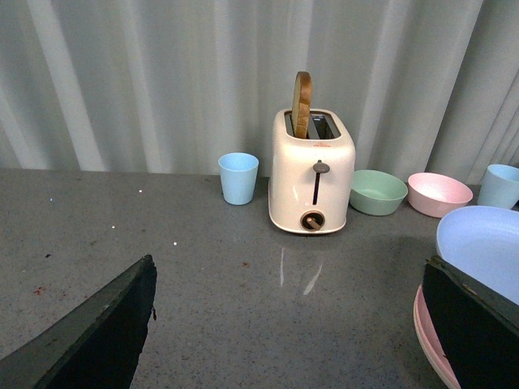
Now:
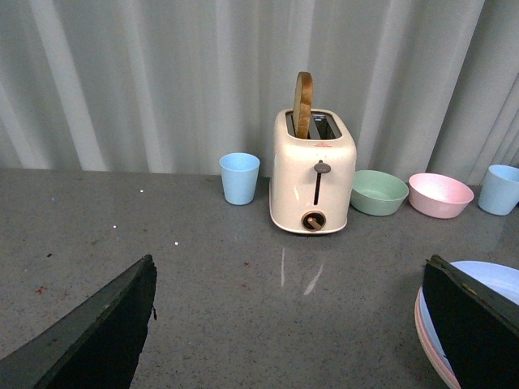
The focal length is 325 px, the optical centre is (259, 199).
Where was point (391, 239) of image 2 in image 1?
[390, 239]
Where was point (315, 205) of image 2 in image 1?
[314, 205]
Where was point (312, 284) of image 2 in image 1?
[311, 284]
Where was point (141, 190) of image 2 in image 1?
[140, 191]
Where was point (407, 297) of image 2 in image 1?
[406, 297]
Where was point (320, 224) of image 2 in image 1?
[319, 224]
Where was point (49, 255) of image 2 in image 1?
[47, 256]
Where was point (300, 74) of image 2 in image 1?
[299, 73]
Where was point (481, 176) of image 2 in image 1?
[480, 175]
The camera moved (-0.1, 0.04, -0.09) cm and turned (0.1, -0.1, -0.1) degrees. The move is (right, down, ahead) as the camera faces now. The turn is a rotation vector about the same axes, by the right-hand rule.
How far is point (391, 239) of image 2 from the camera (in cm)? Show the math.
Same point in image 1: (390, 239)
Lens distortion: small
Corrected for the turn = (390, 239) rotated by (-0.1, 0.1, 0.1) degrees = (391, 240)
Parallax in y = 240 − 239 = 1 px, too small to triangulate
Estimated depth ≈ 56.6 cm
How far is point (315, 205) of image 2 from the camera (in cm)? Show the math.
Same point in image 1: (314, 205)
Lens distortion: small
Corrected for the turn = (314, 205) rotated by (-0.1, 0.1, 0.1) degrees = (315, 206)
Parallax in y = 206 − 205 = 1 px, too small to triangulate
Estimated depth ≈ 51.7 cm
